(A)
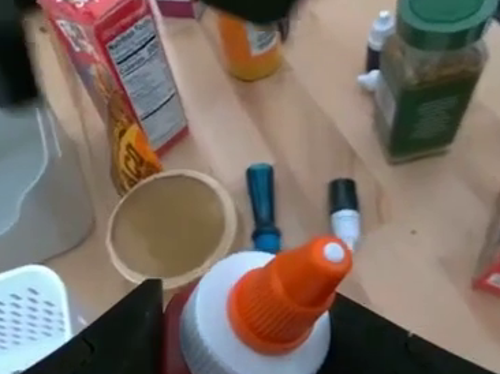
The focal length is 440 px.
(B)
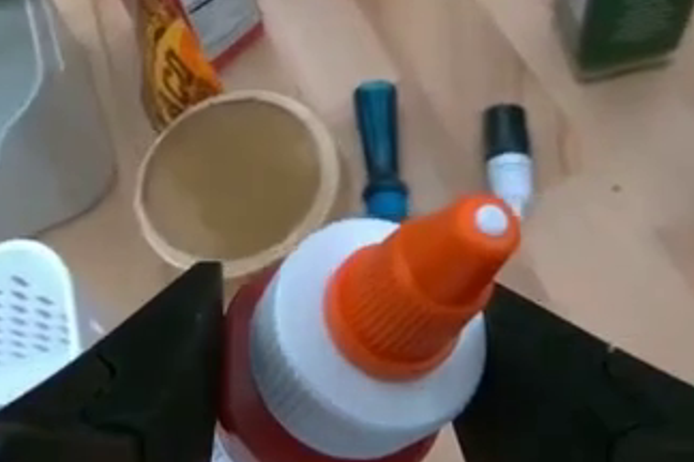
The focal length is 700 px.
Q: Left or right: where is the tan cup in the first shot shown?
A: left
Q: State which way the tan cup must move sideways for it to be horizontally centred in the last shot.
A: right
